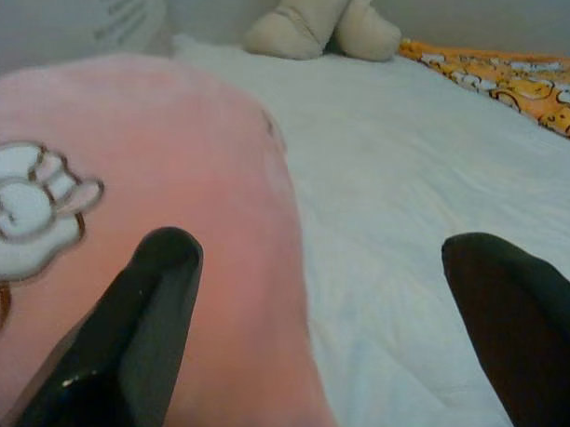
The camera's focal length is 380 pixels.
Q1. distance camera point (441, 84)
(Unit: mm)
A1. 973mm

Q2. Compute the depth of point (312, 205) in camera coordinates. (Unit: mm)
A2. 433mm

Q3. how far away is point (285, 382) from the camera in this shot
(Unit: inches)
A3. 7.3in

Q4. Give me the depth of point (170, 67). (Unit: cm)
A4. 33.7cm

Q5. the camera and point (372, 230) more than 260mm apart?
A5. yes

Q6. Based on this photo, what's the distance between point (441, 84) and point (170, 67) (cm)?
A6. 83.9cm

